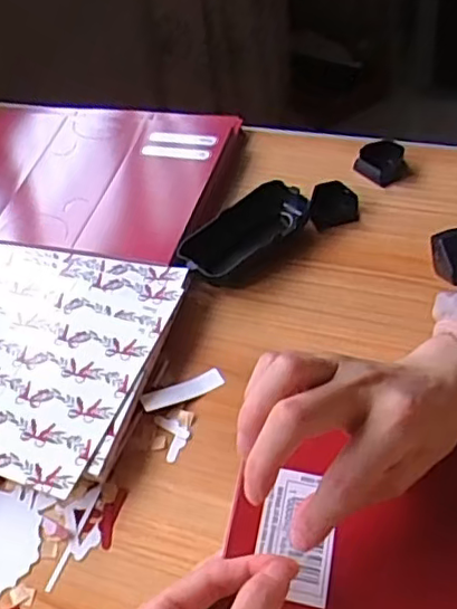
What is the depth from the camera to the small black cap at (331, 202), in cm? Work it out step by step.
Edge pixels: (309, 205), (359, 205)
Physical size across the view: about 4.1 cm
Size in pixels = 359 - 309 = 50 px
Focal length: about 670 px
Distance = focal length * physical size / size in pixels = 670 * 4.1 / 50 = 54.9 cm
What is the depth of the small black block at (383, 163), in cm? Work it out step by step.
Edge pixels: (353, 166), (407, 166)
Physical size across the view: about 4.6 cm
Size in pixels = 407 - 353 = 54 px
Distance = focal length * physical size / size in pixels = 670 * 4.6 / 54 = 57.1 cm
